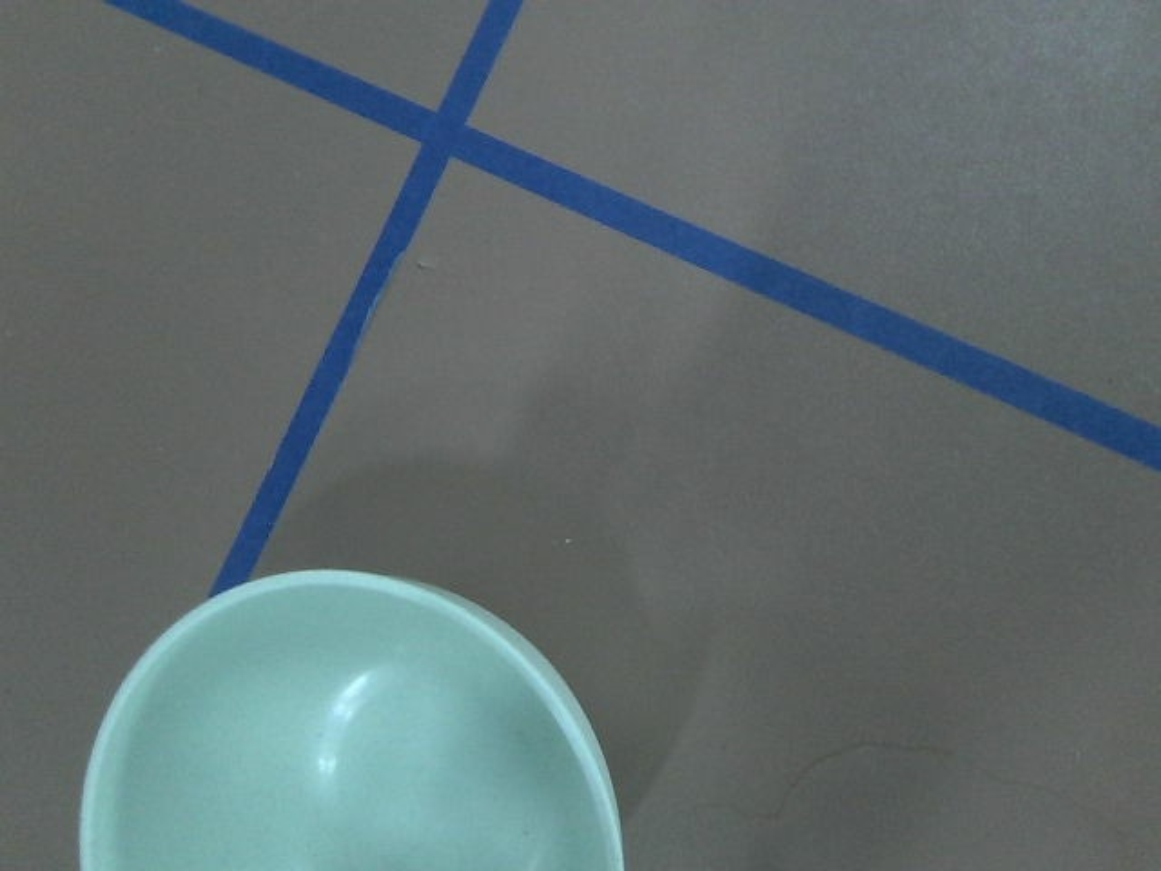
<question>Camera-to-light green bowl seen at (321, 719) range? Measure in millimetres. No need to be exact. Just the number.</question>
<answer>239</answer>
